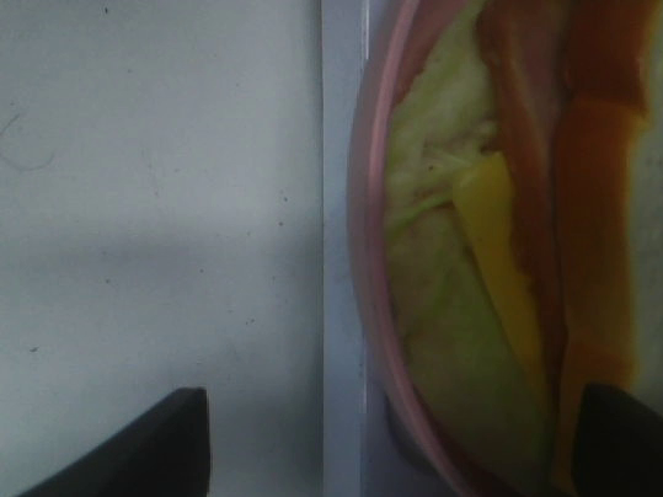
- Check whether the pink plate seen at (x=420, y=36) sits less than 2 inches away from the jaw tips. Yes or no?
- No
